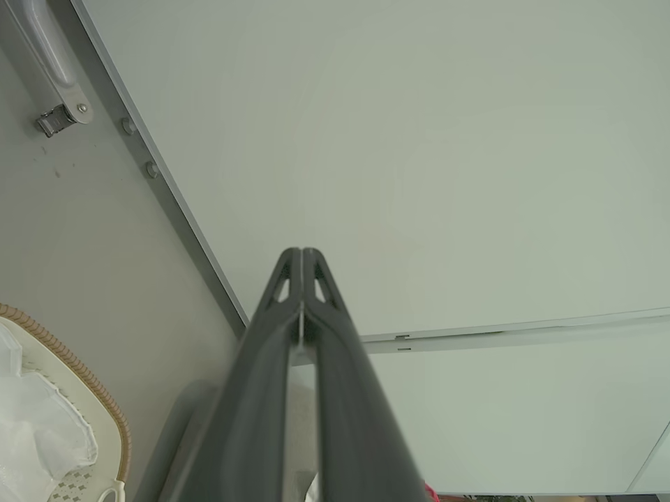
Straight-line distance, the surface at (652, 340) to the surface at (303, 58)? Tell me briefly.
Approximately 101.2 centimeters.

Find the distance between the surface at (652, 365) and the camera. Tell me briefly.
About 92.1 centimeters from the camera.

the depth at the surface at (303, 58)? Answer in a sentence.
Its depth is about 54.3 centimeters.

How far does the surface at (652, 340) lie from the point of view of this shot? Tell me briefly.
Close to 86.4 centimeters.

What distance is the surface at (40, 133) from the camera at? Answer in a sentence.
The camera is 47.7 centimeters from the surface at (40, 133).

I need to know: is the surface at (541, 112) over 30 centimeters from the camera?
Yes

Where along the depth axis is the surface at (524, 353), counting from the camera? Answer in a sentence.
It's roughly 93.8 centimeters from the lens.

